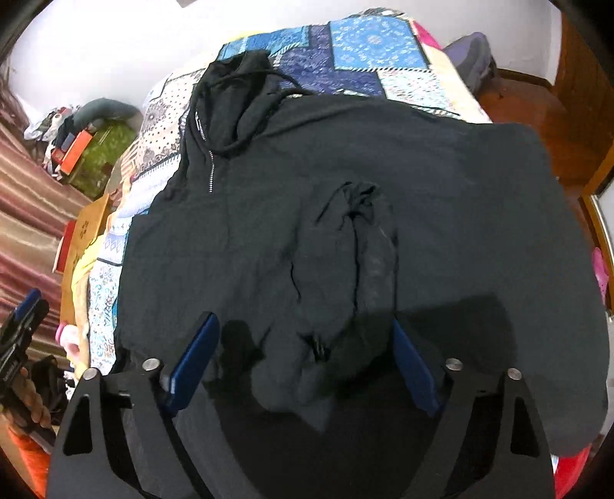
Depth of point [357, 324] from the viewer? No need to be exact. 11 centimeters
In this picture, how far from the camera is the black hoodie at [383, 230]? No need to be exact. 12 centimeters
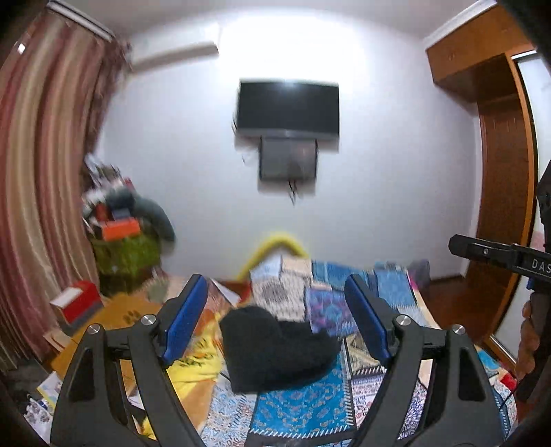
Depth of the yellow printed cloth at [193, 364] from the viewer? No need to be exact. 40 centimeters
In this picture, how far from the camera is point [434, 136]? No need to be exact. 142 centimeters
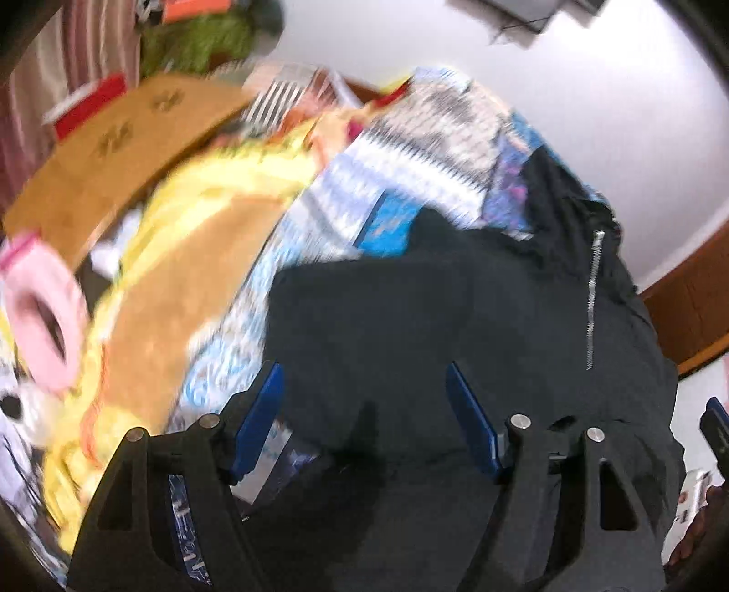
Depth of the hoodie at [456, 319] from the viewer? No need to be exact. 24 centimeters
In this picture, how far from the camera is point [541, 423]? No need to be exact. 20 centimeters
